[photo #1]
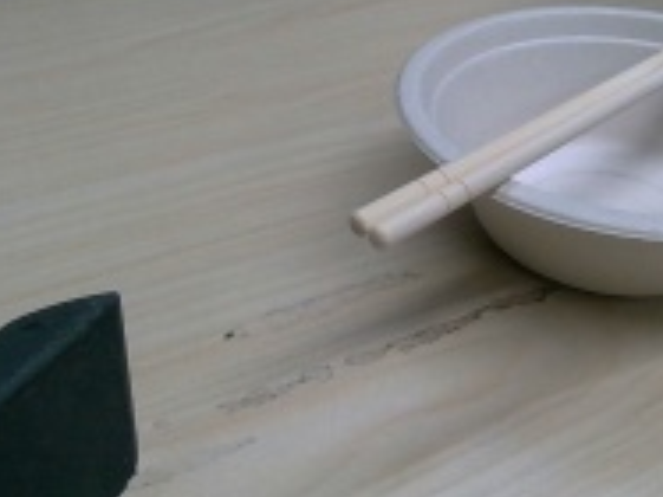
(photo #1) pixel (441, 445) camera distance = 18 cm.
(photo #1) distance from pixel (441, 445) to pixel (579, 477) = 3 cm.
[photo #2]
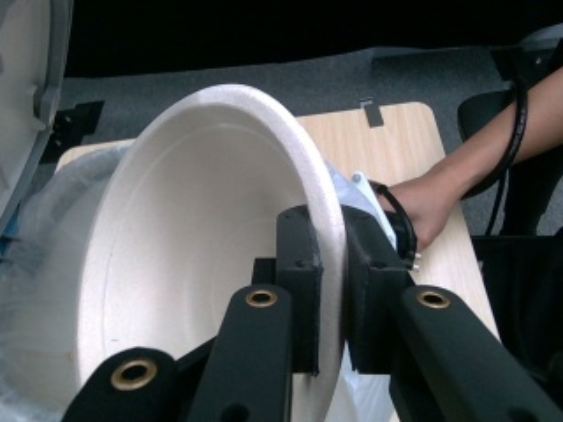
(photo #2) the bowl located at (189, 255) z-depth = 20 cm.
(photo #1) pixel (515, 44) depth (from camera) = 26 cm.
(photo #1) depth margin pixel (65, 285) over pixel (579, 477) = 7 cm.
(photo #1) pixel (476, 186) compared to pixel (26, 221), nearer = Pixel (476, 186).
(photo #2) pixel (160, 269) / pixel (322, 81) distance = 141 cm.
